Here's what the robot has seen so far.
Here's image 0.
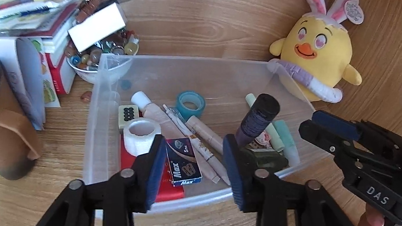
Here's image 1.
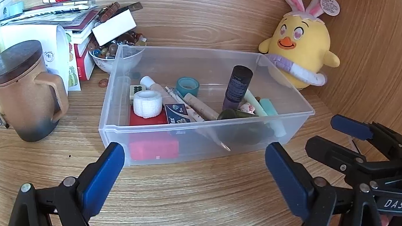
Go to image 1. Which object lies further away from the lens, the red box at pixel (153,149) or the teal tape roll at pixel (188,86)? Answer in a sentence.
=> Measured from the camera, the farther of the red box at pixel (153,149) and the teal tape roll at pixel (188,86) is the teal tape roll.
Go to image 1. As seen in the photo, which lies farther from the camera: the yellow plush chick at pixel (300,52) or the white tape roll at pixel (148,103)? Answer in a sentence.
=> For the yellow plush chick at pixel (300,52) versus the white tape roll at pixel (148,103), the deeper object is the yellow plush chick.
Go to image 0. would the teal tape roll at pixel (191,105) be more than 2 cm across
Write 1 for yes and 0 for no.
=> 1
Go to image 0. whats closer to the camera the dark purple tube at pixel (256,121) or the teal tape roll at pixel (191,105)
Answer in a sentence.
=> Looking at the dark purple tube at pixel (256,121) and the teal tape roll at pixel (191,105), the camera sits closer to the dark purple tube.
